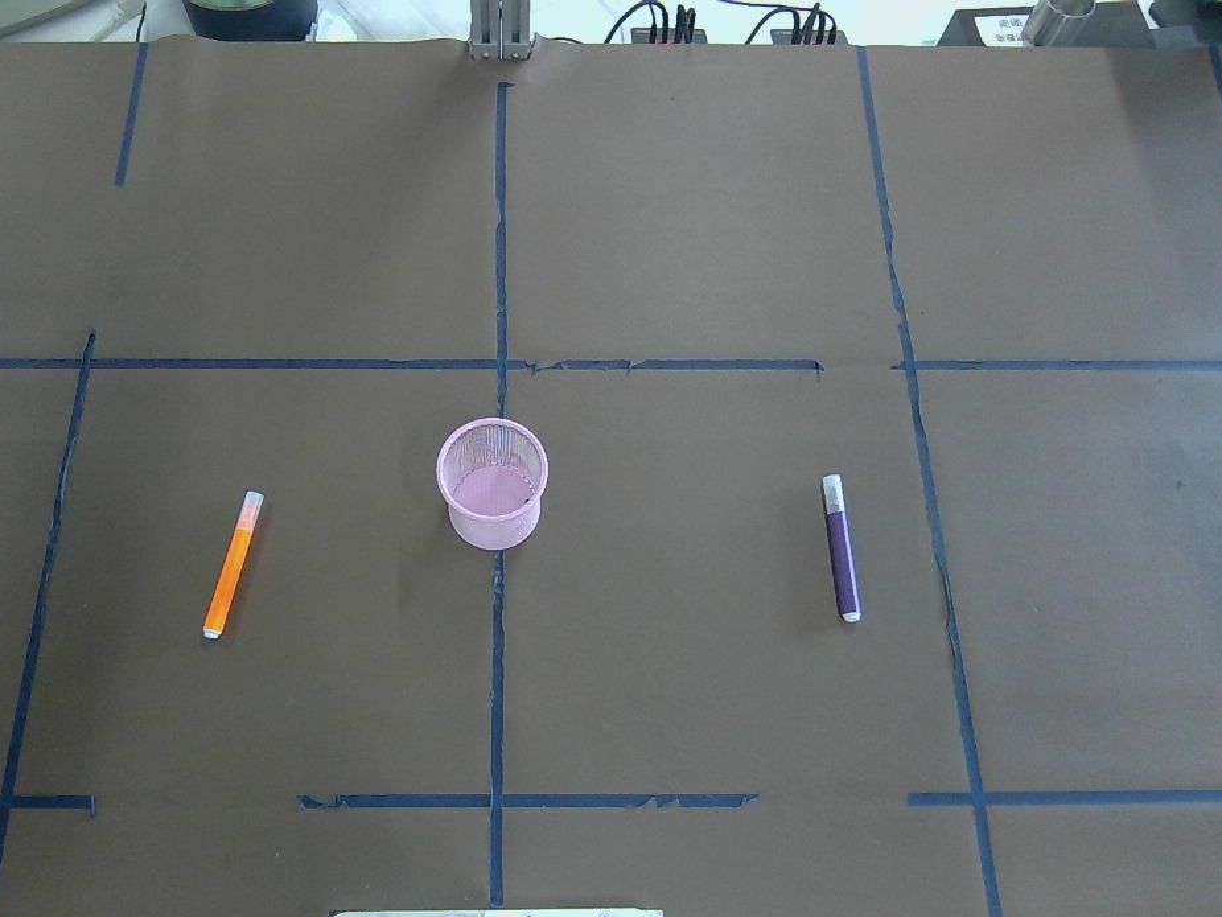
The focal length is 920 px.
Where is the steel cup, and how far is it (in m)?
(1046, 25), 1.077 m
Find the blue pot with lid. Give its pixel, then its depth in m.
(230, 20), 1.099 m
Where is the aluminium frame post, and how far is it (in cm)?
(500, 29), 99.0 cm
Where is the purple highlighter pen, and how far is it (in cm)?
(843, 562), 82.4 cm
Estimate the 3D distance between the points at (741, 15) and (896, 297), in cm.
50.6
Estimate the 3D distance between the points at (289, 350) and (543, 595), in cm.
34.5
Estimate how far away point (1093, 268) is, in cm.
94.1
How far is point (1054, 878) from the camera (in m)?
0.738
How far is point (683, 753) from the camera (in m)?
0.768
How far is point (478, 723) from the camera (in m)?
0.780
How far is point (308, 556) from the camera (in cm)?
82.8
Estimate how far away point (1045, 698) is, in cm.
79.0
